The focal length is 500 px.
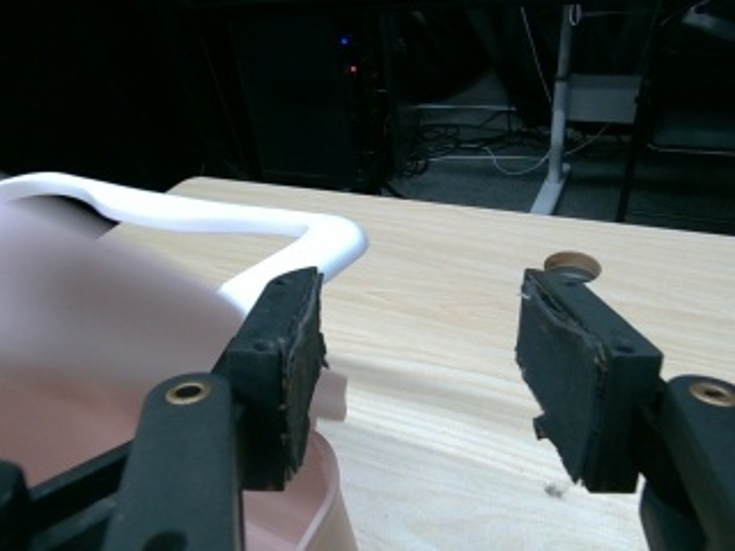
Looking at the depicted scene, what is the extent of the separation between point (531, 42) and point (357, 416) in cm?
182.1

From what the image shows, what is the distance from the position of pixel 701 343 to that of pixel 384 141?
1.59 metres

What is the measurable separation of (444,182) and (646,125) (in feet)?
2.76

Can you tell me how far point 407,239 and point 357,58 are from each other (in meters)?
1.33

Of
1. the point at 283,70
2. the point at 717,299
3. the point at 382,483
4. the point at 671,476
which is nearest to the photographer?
the point at 671,476

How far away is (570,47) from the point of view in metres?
1.44

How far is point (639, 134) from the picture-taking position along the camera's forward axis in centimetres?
110.9

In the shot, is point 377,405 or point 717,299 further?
point 717,299

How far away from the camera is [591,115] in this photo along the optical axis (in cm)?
153.1

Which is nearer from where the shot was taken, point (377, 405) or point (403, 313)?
point (377, 405)

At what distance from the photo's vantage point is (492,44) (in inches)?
73.42

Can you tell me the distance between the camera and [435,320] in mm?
426

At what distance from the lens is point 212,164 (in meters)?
1.65

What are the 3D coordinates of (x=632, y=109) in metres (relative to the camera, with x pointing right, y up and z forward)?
(0.779, 0.489, 1.440)

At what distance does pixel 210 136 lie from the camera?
63.96 inches

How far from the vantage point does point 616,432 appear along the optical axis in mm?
73

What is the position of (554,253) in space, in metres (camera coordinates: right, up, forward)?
(0.180, 0.021, 0.475)

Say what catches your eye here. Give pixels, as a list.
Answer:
- blurred lid (31, 299)
